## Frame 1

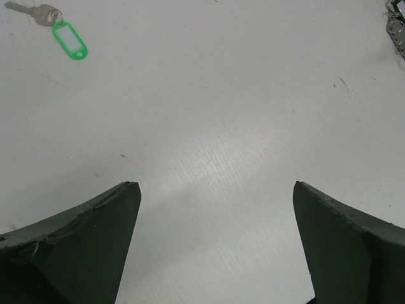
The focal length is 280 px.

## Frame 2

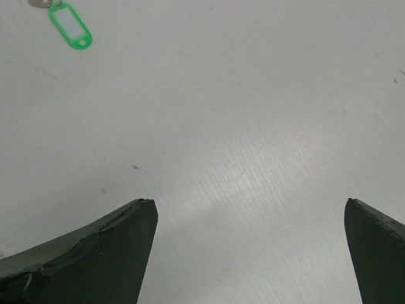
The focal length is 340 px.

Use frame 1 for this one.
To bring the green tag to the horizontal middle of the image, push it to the right.
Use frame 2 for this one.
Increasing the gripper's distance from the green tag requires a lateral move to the right.
